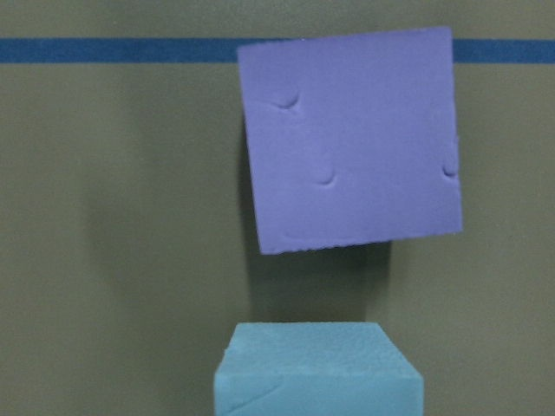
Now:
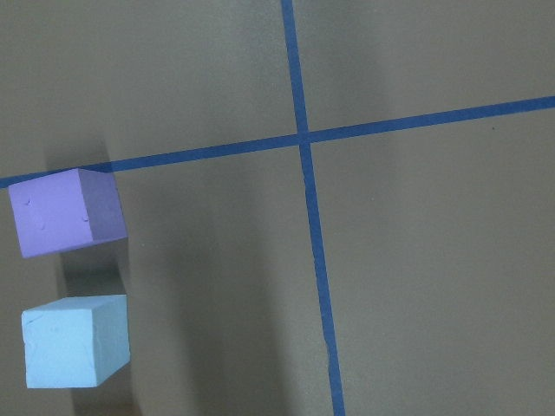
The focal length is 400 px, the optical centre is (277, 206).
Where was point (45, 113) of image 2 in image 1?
out of view
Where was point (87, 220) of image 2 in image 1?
[454, 175]
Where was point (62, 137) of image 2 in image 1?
out of view
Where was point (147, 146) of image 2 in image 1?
[469, 19]
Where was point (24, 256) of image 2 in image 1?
[263, 248]
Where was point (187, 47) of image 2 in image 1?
out of view
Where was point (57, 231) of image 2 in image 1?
[367, 196]
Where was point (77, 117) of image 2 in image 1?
out of view
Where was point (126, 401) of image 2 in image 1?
out of view
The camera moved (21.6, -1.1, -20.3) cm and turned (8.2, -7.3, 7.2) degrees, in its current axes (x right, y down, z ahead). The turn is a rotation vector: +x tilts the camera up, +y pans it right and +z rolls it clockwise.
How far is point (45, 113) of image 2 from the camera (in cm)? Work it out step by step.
In image 1: out of view, so can't triangulate
Estimated depth ≈ 38.1 cm
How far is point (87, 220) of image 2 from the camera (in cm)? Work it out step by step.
In image 1: (454, 175)
Lens distortion: small
Without the rotation = (454, 175) rotated by (-8.2, 7.3, -7.2) degrees = (516, 205)
Parallax in x = 516 - 87 = 429 px
Pixels from centre = 516 - 277 = 239 px
Depth = (focal length * move right - pixels from centre * move ahead) / parallax = (400 * 21.6 - 239 * (-20.3)) / 429 = (8640 - (-4851.7)) / 429 = 13491.7 / 429 = 31.4 cm
